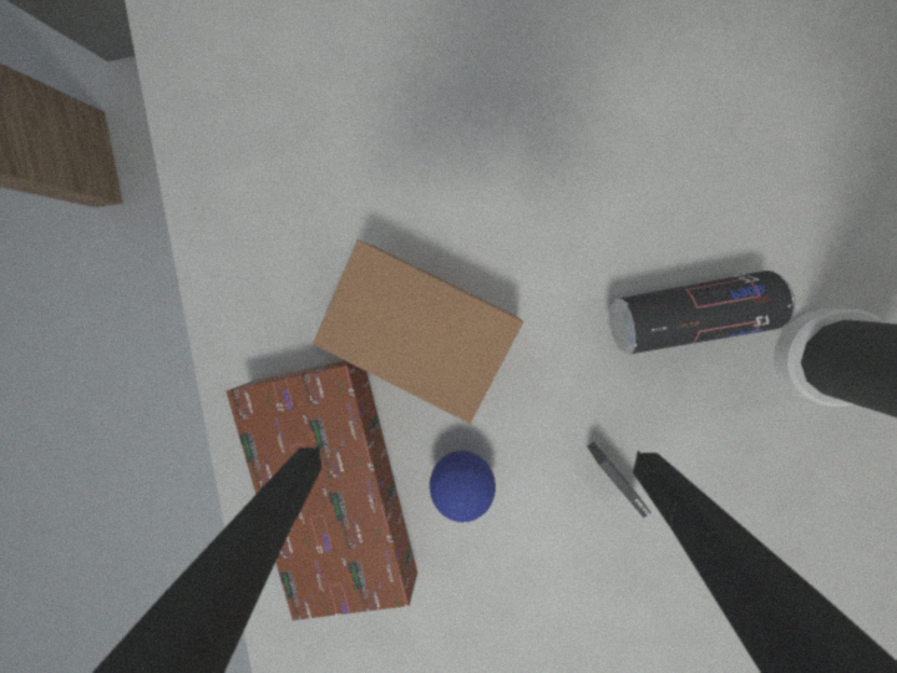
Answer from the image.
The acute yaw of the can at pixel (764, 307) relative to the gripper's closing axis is 12°.
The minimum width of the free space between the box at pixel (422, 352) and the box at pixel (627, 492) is 0.125 m.
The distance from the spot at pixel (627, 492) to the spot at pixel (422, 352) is 0.231 m.
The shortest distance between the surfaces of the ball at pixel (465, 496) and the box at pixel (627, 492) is 0.098 m.
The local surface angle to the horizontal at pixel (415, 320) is 0°.
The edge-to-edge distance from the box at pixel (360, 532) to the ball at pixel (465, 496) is 0.046 m.
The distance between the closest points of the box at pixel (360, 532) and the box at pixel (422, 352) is 0.008 m.
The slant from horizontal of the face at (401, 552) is 88°.
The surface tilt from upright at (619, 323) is 1°.
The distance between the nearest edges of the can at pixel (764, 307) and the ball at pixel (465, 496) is 0.169 m.
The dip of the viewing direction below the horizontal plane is 81°.
